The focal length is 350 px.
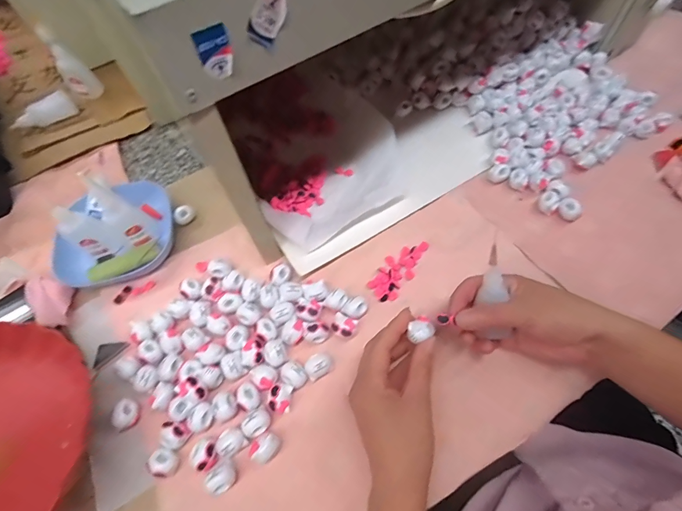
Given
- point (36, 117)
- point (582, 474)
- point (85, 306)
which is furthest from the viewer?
point (36, 117)

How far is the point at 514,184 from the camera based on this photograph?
433mm

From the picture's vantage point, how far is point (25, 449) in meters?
0.322

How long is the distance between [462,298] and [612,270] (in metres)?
0.196

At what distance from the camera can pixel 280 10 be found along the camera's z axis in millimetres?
211

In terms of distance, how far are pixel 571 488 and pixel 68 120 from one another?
0.808m

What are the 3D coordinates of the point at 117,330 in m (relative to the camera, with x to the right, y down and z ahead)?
(-0.245, 0.082, 0.380)

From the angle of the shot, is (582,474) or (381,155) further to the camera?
(381,155)

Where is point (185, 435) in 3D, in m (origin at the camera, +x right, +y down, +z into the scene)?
(-0.143, 0.165, 0.319)

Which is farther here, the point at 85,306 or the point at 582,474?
the point at 85,306

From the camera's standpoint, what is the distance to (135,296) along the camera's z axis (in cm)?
40.1

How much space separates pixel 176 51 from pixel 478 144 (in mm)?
391

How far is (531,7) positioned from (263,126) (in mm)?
395

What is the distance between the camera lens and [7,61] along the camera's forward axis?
2.188 feet

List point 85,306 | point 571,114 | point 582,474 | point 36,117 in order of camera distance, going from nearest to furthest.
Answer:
point 582,474 < point 85,306 < point 571,114 < point 36,117

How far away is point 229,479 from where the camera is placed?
301mm

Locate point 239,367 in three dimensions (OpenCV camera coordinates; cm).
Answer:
(-10.0, 11.0, 34.2)

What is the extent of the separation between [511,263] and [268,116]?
0.385 metres

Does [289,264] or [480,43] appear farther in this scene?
[480,43]

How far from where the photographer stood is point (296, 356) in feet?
1.164

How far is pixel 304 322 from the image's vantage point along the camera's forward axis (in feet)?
1.190

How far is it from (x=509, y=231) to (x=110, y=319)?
468 mm

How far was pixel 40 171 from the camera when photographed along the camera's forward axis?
0.526m
